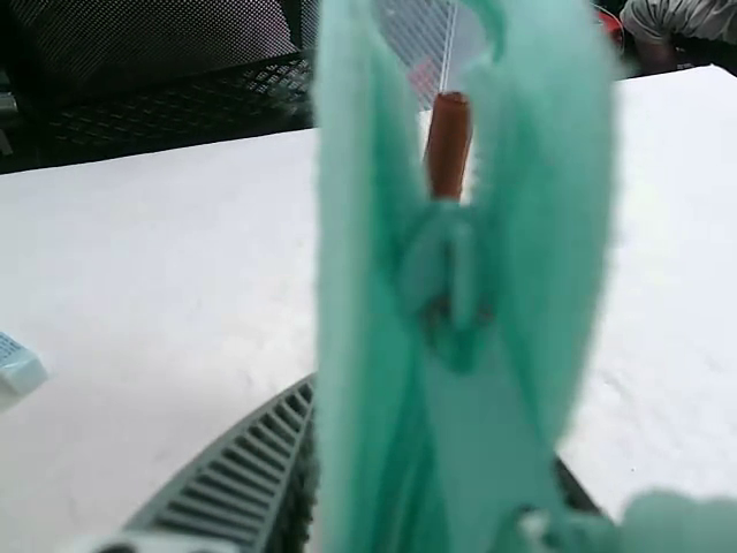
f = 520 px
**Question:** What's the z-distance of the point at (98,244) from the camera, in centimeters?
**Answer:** 34.0 centimeters

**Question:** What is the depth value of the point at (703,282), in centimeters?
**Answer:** 34.3 centimeters

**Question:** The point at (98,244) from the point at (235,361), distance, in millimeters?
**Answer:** 137 millimeters

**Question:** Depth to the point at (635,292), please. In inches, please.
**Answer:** 13.1 inches

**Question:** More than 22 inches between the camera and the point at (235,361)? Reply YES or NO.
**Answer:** NO

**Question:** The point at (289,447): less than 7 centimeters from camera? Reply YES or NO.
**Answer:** NO

